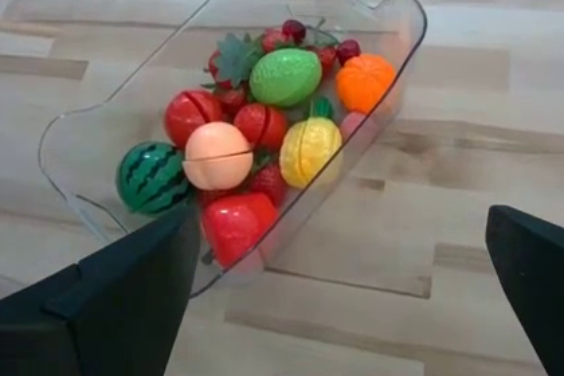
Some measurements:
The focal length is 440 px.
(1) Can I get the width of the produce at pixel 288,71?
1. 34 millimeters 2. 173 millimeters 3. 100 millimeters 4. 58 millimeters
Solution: 4
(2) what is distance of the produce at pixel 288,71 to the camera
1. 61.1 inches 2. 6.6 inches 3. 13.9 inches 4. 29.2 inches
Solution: 3
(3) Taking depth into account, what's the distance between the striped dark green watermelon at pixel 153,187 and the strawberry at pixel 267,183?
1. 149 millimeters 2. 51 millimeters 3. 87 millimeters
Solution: 3
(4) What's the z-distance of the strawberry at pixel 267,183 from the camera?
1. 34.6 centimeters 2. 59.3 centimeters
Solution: 1
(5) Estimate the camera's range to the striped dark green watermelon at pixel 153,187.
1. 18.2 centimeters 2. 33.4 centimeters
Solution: 2
